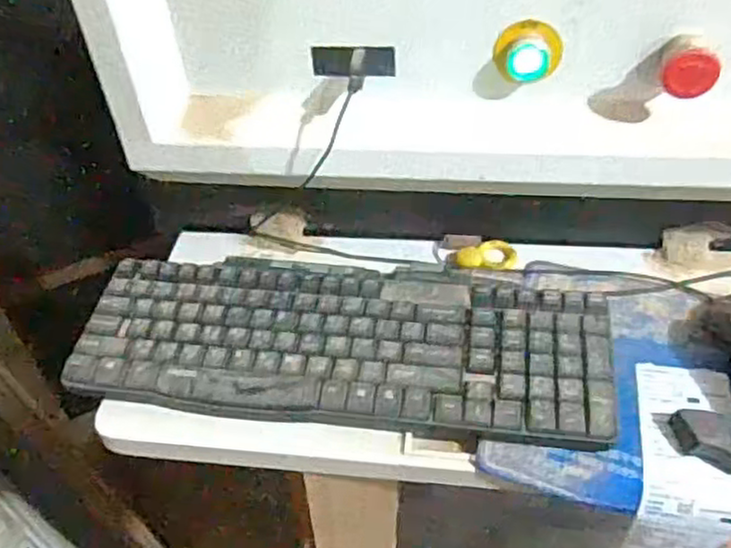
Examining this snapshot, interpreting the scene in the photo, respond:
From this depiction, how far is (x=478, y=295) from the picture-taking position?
1.751ft

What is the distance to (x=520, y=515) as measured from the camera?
1.027 metres

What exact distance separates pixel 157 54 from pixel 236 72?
5.7 centimetres

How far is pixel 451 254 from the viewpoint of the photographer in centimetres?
59.8

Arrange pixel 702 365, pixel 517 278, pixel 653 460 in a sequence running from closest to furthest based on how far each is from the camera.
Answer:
pixel 653 460 → pixel 702 365 → pixel 517 278

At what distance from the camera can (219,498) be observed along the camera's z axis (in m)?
1.559

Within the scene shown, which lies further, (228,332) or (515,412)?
(228,332)

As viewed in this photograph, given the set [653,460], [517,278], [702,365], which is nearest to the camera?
[653,460]

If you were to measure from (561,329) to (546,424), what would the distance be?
78mm

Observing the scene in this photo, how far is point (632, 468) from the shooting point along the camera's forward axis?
0.457m

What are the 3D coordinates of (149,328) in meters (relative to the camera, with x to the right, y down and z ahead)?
(-0.166, 0.041, 0.536)

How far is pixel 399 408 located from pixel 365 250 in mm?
176

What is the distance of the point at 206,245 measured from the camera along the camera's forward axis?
0.644 m

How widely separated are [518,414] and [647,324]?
0.144 meters

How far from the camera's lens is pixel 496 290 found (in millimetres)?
534

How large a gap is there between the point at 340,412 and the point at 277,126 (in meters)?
0.220

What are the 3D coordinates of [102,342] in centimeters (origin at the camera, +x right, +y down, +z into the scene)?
(-19.8, 5.2, 52.8)

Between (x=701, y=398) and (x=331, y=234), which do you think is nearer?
(x=701, y=398)

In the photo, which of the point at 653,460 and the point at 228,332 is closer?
the point at 653,460

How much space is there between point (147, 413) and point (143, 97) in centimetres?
23.6

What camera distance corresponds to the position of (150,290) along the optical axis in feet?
1.845

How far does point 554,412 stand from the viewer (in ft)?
1.515

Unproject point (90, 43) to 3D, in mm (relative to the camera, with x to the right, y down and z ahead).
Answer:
(-193, -162, 493)
